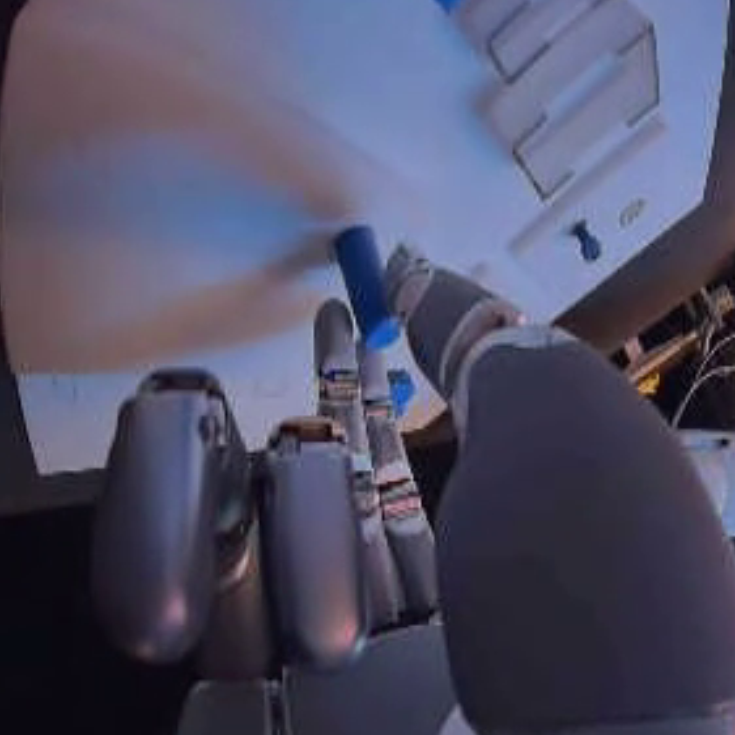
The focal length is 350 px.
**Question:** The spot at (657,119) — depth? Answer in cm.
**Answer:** The depth is 13.0 centimetres.

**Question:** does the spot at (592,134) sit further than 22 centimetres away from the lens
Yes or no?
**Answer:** No

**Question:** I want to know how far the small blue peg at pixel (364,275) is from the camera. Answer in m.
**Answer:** It's about 0.127 metres away.

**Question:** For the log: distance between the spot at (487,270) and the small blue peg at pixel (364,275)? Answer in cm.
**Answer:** Estimated: 10.8 centimetres.

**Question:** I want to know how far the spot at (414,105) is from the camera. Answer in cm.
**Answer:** Estimated at 11.1 centimetres.

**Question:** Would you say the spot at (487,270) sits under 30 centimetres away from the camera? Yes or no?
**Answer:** Yes

